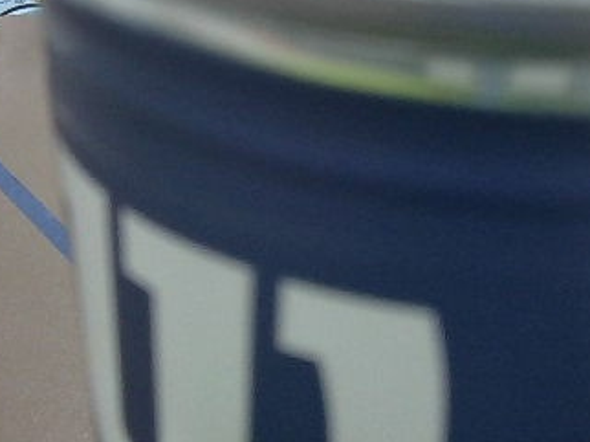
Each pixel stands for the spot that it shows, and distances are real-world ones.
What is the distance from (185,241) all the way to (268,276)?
16mm

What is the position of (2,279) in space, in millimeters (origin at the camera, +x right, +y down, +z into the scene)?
(-122, 24, 357)

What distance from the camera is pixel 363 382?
0.446ft

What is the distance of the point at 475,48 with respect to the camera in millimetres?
129

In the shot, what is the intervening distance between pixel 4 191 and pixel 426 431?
31.6 cm

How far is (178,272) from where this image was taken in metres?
0.144

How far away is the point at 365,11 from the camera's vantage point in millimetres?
127

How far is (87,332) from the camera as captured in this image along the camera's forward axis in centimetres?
32.8

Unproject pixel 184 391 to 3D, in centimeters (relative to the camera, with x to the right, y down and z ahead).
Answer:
(-1.9, 2.9, 15.0)

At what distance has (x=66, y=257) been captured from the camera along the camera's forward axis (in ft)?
1.216

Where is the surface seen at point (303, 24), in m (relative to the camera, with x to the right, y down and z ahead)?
(0.001, -0.030, 0.128)

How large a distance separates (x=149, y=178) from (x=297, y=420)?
4.6cm

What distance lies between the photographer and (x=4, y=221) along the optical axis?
15.31 inches

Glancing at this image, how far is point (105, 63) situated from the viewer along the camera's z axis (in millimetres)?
143

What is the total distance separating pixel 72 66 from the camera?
0.151 m
